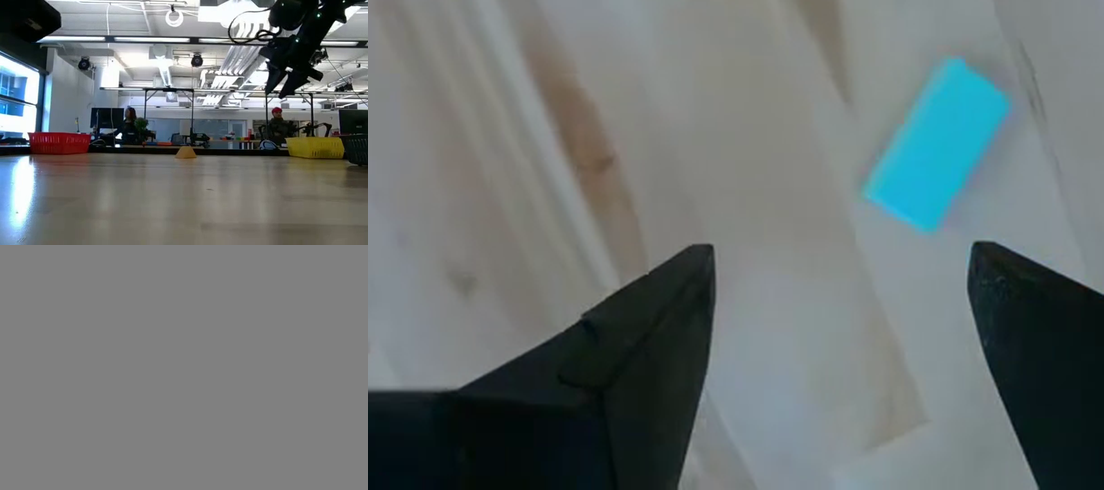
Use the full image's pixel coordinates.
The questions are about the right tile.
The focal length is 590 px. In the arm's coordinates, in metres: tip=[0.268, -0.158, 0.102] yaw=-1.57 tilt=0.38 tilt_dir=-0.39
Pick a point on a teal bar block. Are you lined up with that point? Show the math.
Teal bar block: pixel (937, 142)
Spot straight below the gripper: (779, 222)
Offset right in the image ≈ 0.058 m
Offset up in the image ≈ 0.030 m
Image right, in the arm's axes = (cos(yaw), sin(yaw)) = (cos(-1.57), sin(-1.57)) = (0.001, -1.000)
Image up, in the arm's axes = (-sin(yaw), cos(yaw)) = (1.000, 0.001)
Move = offset right × image right + offset up × image up = 0.058 × (0.001, -1.000) + 0.030 × (1.000, 0.001) = (0.030, -0.058) m
Target = tip + move = (0.268, -0.158) + (0.030, -0.058) = (0.298, -0.216) m
Length of the move = √(0.030² + (-0.058)²) = 0.065 m
Lined up (within 0.02 m)? 0.065 ≥ 0.02, so no
